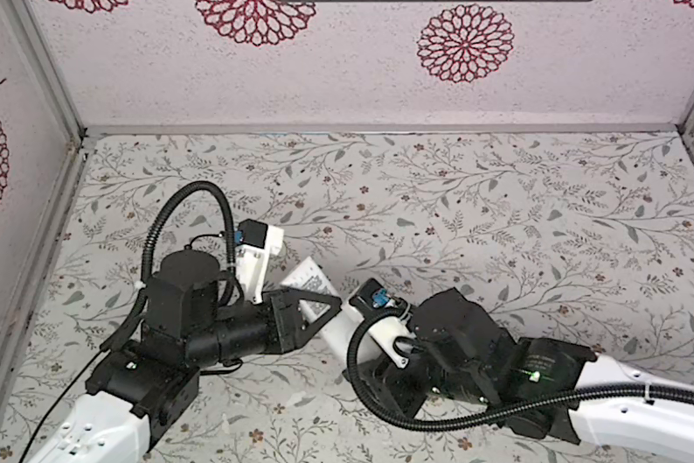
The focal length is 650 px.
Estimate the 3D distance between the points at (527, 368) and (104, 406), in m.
0.368
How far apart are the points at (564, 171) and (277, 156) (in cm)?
52.2
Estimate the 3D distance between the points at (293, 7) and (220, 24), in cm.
12.9
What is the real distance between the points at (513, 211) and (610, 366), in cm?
58.2
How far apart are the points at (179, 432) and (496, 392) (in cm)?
48.2
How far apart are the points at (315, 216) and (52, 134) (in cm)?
53.7
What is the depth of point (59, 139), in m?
1.252
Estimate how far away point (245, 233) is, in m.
0.714
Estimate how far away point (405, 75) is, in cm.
119.5
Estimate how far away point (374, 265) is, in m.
1.047
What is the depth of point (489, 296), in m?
1.008
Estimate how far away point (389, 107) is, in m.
1.258
